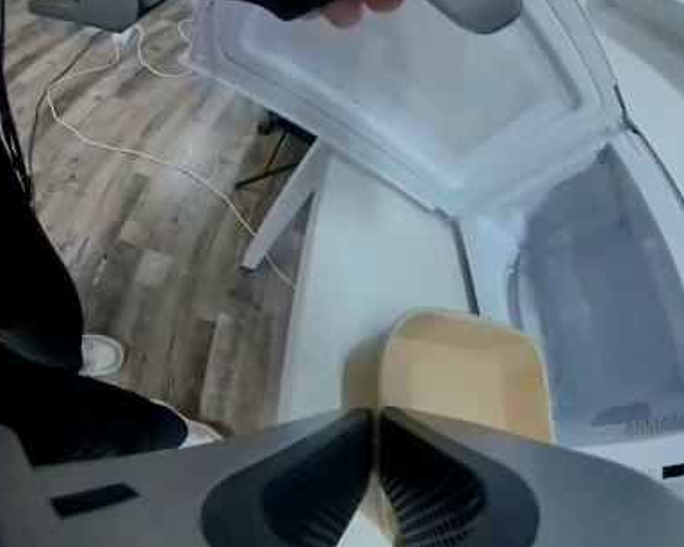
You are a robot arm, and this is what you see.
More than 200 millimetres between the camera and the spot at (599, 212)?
yes
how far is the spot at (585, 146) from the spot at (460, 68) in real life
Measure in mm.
Best guess: 158 millimetres.
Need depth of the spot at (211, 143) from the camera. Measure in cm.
Roughly 105.6 centimetres.
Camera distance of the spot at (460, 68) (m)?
Its depth is about 0.182 metres.
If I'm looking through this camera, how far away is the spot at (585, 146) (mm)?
Its depth is about 196 millimetres.
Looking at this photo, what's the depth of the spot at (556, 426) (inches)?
Somewhere near 9.7 inches.
